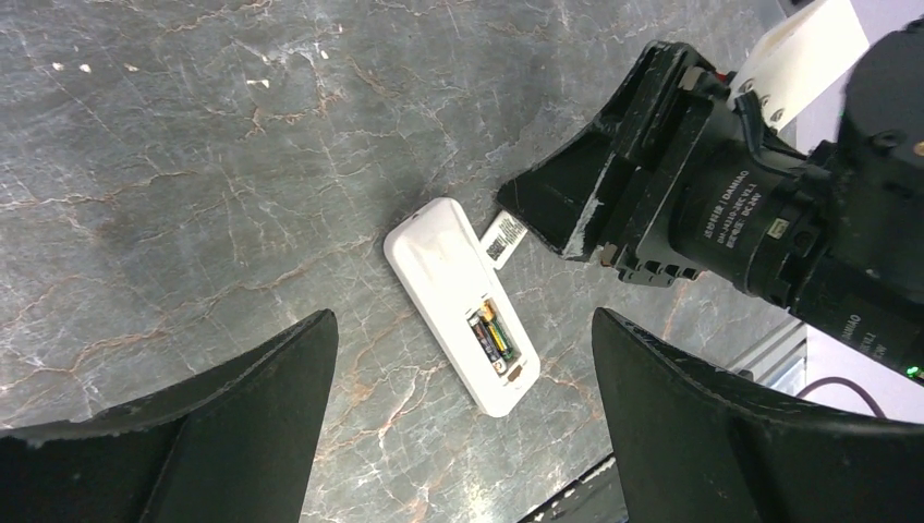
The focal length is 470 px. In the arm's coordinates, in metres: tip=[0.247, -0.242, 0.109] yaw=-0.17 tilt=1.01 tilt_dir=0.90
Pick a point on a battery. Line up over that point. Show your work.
Battery: at (479, 329)
Spot straight below the gripper: (338, 294)
Error right in the picture ≈ 0.075 m
Error up in the picture ≈ -0.024 m
Picture right, in the arm's axes = (cos(yaw), sin(yaw)) = (cos(-0.17), sin(-0.17)) = (0.986, -0.169)
Picture up, in the arm's axes = (-sin(yaw), cos(yaw)) = (0.169, 0.986)
Move = error right * picture right + error up * picture up = 0.075 * (0.986, -0.169) + (-0.024) * (0.169, 0.986) = (0.070, -0.036) m
New position = tip + move = (0.247, -0.242) + (0.070, -0.036) = (0.317, -0.278) m
Length of the move = sqrt(0.070^2 + (-0.036)^2) = 0.079 m
Lined up already (within 0.02 m)? 0.079 >= 0.02, so no
